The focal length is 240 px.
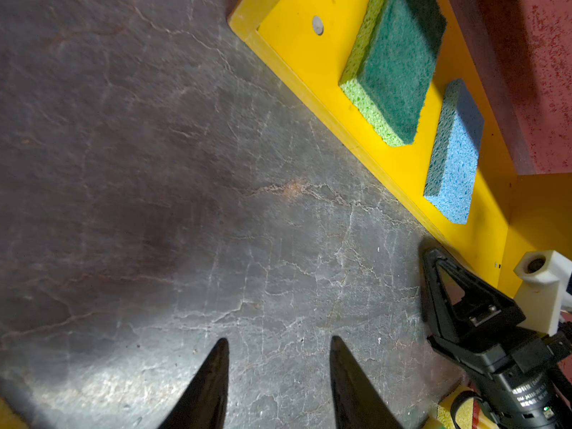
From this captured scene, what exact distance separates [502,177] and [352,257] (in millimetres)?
344

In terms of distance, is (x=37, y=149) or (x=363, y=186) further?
(x=363, y=186)

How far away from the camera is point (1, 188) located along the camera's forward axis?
0.08 meters

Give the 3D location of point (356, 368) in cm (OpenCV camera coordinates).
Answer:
(2.2, 4.5, 7.7)

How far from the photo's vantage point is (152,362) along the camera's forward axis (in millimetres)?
114

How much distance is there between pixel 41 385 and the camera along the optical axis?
0.09 metres

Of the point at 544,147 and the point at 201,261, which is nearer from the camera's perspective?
the point at 201,261

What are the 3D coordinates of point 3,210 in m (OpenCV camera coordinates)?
(-0.101, -0.002, 0.083)

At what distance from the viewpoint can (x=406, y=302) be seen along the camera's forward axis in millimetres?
253

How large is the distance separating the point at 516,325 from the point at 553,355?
0.120 ft

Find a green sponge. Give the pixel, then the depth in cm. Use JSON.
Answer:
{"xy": [395, 67], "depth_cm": 16.6}

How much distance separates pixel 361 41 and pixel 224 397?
19.9 centimetres

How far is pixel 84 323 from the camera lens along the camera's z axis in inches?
3.87

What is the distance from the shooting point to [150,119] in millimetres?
109

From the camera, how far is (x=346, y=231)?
19.3 cm

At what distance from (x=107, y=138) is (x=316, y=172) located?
0.12 m

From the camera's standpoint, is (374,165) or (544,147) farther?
(544,147)

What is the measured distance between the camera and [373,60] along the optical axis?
0.15 meters
